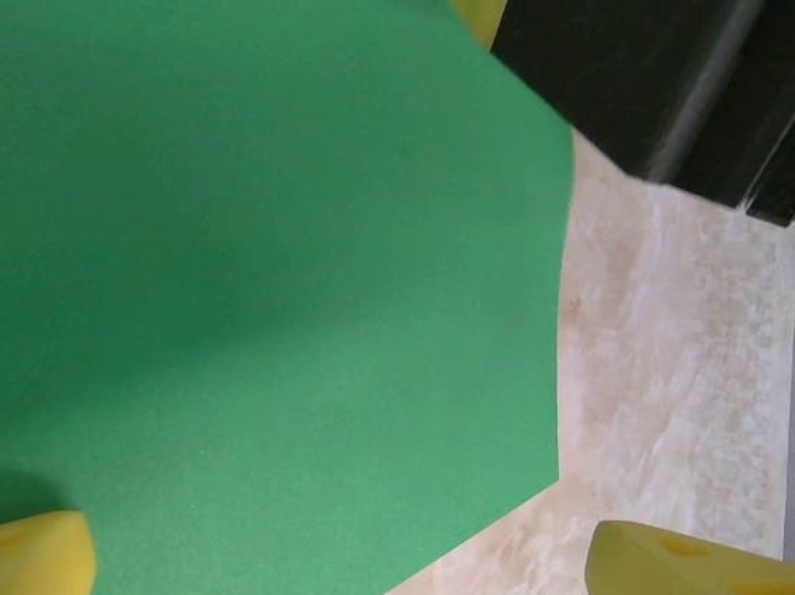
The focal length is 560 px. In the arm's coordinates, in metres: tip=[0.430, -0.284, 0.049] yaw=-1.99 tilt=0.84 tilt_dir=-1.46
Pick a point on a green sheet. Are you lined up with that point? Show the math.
Green sheet: at (221, 281)
Spot straight below the gripper: (239, 496)
Offset right in the picture ≈ -0.004 m
Offset up in the picture ≈ 0.044 m
Picture right, in the arm's axes = (cos(yaw), sin(yaw)) = (cos(-1.99), sin(-1.99)) = (-0.407, -0.913)
Picture up, in the arm's axes = (-sin(yaw), cos(yaw)) = (0.913, -0.407)
Move = offset right * picture right + offset up * picture up = -0.004 * (-0.407, -0.913) + 0.044 * (0.913, -0.407) = (0.042, -0.014) m
Goal = tip + move = (0.430, -0.284) + (0.042, -0.014) = (0.472, -0.298) m
Distance to move = sqrt(0.042^2 + (-0.014)^2) = 0.044 m
Lined up (within 0.02 m)? 0.044 >= 0.02, so no
